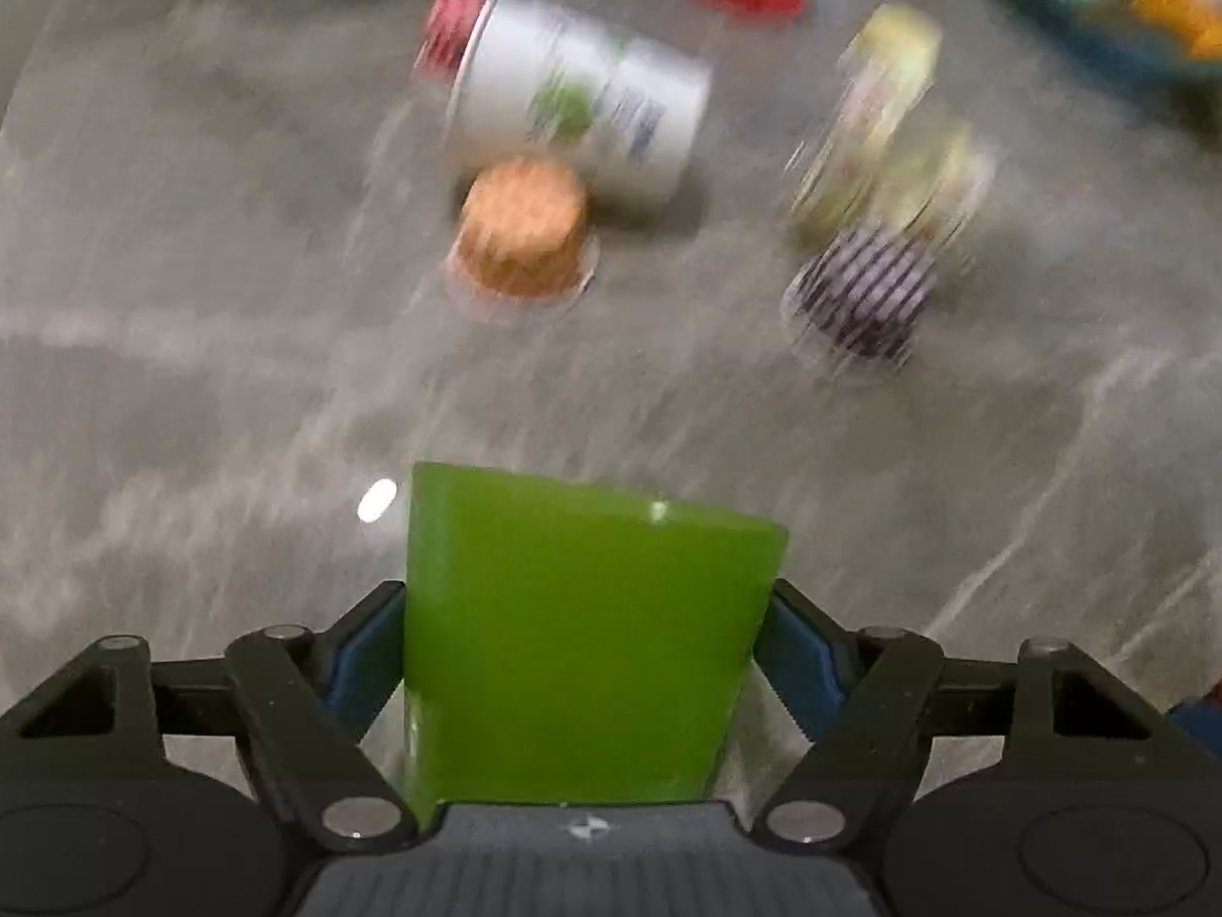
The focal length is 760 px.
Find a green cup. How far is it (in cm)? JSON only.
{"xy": [582, 637], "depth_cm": 10.7}
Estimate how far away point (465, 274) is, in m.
0.24
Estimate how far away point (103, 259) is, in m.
0.24
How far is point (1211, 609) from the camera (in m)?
0.20
